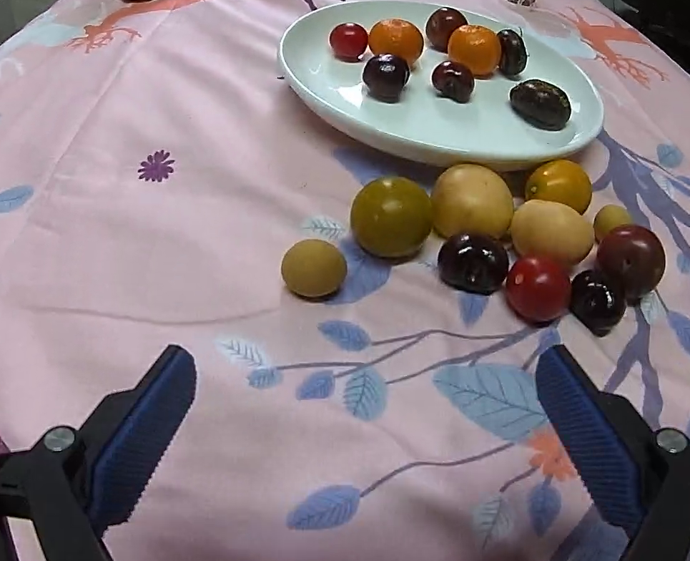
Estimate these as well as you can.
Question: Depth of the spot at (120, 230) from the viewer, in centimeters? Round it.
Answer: I'd say 22 cm.

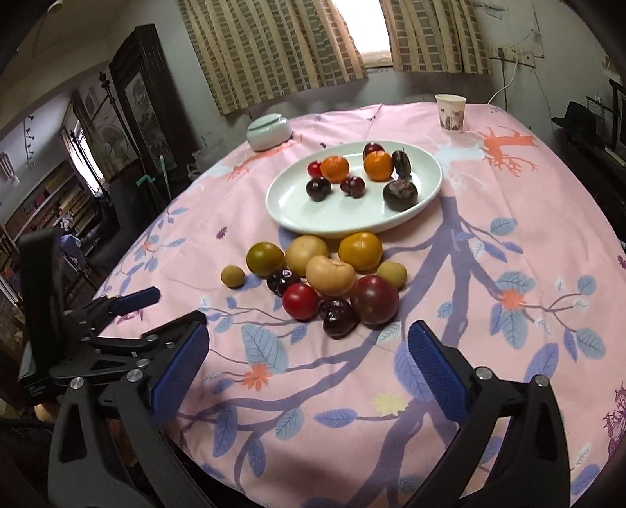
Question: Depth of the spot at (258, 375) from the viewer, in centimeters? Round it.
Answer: I'd say 18 cm.

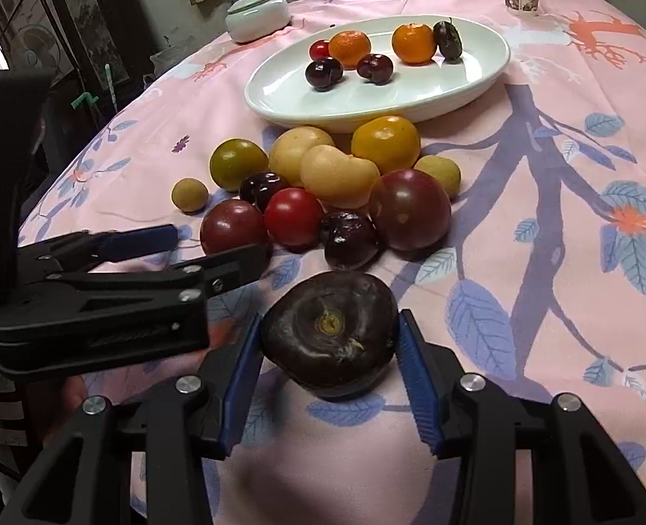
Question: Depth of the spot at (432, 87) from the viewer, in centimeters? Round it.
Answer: I'd say 25 cm.

